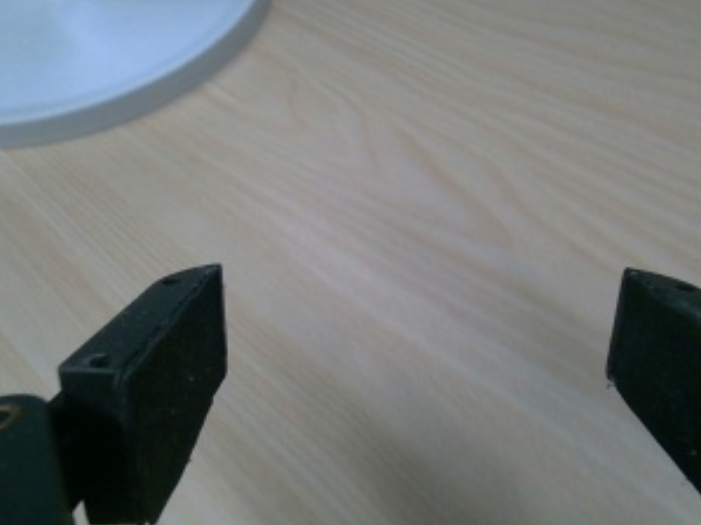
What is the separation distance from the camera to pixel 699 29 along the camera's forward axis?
23.1 cm

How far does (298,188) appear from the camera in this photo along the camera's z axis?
0.194 meters

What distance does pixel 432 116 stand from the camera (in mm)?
211

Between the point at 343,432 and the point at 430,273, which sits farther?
the point at 430,273

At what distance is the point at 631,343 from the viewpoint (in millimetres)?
90

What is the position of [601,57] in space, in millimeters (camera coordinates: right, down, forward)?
(114, -93, 225)

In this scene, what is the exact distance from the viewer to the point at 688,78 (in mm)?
213

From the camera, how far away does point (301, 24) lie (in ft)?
0.826

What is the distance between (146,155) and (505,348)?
15.8 centimetres

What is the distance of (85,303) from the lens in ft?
0.568

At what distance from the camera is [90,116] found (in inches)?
8.46

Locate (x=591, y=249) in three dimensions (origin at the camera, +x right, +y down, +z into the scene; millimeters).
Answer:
(83, -4, 171)

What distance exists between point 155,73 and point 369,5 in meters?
0.111

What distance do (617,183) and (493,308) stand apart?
0.073 metres

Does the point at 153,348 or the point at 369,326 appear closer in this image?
the point at 153,348

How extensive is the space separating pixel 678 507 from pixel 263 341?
123 mm

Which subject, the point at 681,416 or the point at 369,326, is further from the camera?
the point at 369,326

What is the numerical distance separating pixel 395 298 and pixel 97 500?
111 millimetres

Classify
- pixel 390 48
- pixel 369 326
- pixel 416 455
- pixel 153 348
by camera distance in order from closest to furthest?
pixel 153 348, pixel 416 455, pixel 369 326, pixel 390 48

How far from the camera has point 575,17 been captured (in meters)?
0.241

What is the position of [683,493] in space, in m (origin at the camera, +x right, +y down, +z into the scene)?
(0.087, 0.060, 0.130)

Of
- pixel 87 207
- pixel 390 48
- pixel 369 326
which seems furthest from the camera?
pixel 390 48

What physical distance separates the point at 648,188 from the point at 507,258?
6.3 centimetres
